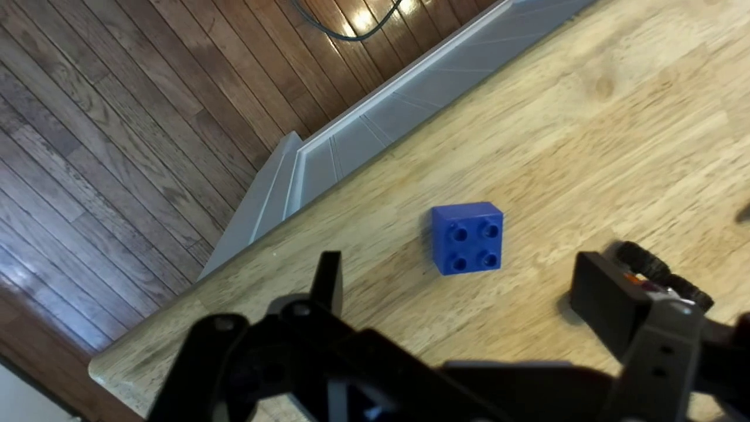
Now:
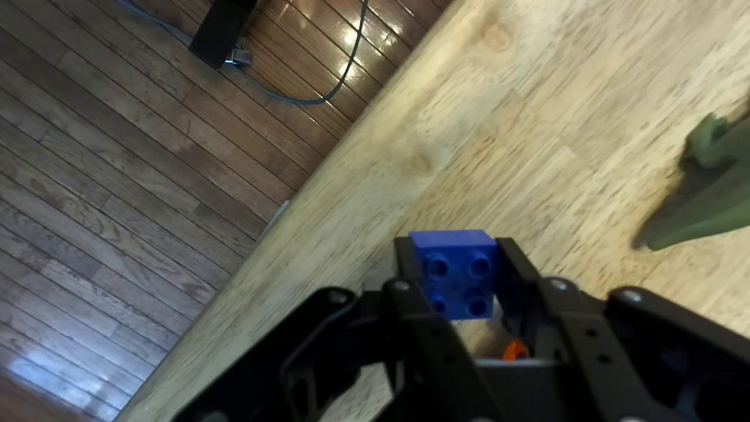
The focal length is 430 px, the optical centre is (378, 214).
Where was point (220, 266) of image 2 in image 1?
[207, 179]
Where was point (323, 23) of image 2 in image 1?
out of view
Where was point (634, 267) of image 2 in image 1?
[730, 238]
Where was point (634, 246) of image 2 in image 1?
[737, 219]
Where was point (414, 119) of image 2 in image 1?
[615, 43]
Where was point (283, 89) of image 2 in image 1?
[320, 15]
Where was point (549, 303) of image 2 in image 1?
on the gripper
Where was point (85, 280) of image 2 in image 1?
[58, 156]
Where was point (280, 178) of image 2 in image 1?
[292, 106]
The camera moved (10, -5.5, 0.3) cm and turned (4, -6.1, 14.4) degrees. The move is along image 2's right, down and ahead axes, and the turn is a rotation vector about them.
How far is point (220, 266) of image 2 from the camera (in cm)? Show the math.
Same point in image 1: (207, 179)
Lens distortion: small
Corrected for the turn = (207, 179) rotated by (-4, 6.1, -14.4) degrees = (258, 246)
Disparity in x = 258 - 220 = 38 px
Pixels from centre = 258 - 378 = -120 px
Depth = (focal length * move right - pixels from centre * move ahead) / disparity = (430 * 10 - (-120) * 0.3) / 38 = (4300 - (-36)) / 38 = 4336 / 38 = 114.1 cm
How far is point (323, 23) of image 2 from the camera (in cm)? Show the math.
Same point in image 1: out of view, so can't triangulate
Depth by eye ≈ 102.1 cm
